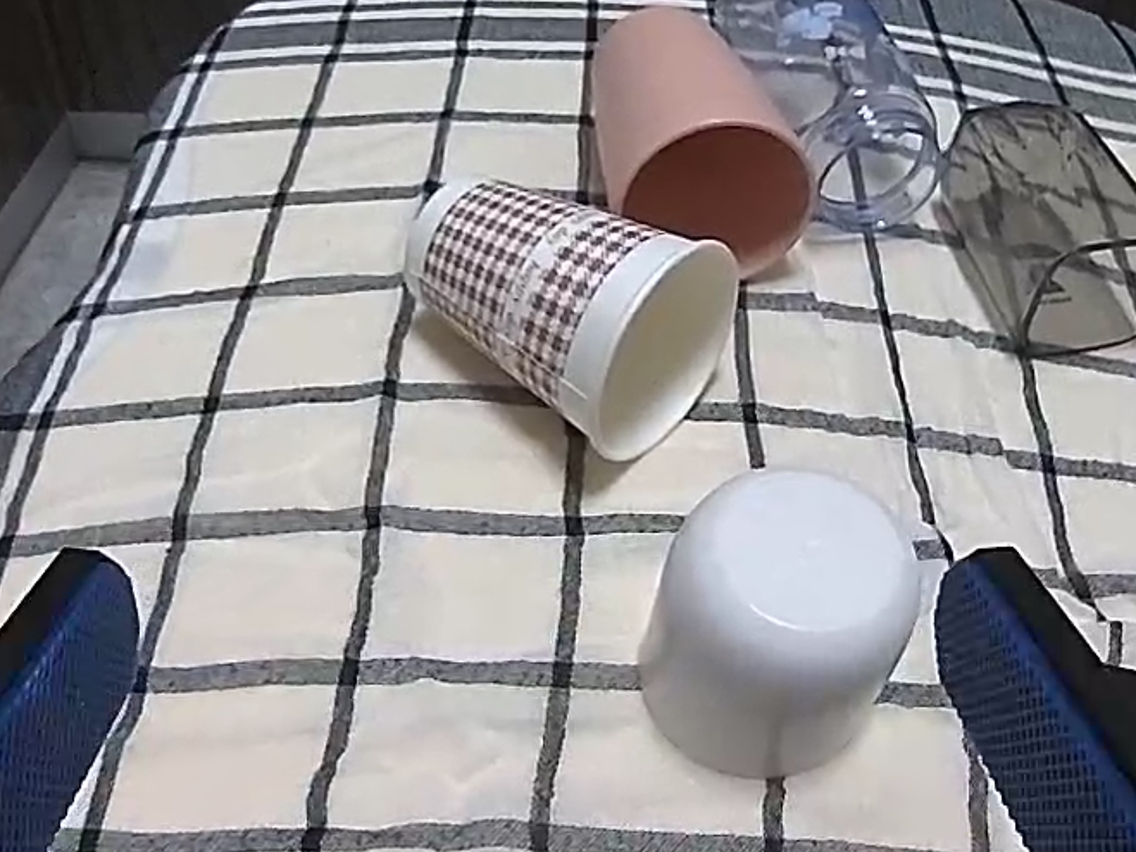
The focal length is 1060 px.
If this photo were mirrored by mistake, on which side of the smoky square cup seen at (1057, 221) would the checked paper cup seen at (576, 314) appear, right or left? right
Which way should the camera pan to bring the smoky square cup seen at (1057, 221) to the centre of the view, left or right? right
If you packed items into a bag while scanning the picture left to right, would the white cup seen at (781, 642) go in after the checked paper cup seen at (576, 314)? yes
If a scanner read this picture from top to bottom, which of the white cup seen at (781, 642) or the checked paper cup seen at (576, 314) would get scanned last? the white cup
Which half of the picture (right or left) would you mask so that the part of the checked cloth seen at (374, 823) stays visible? right
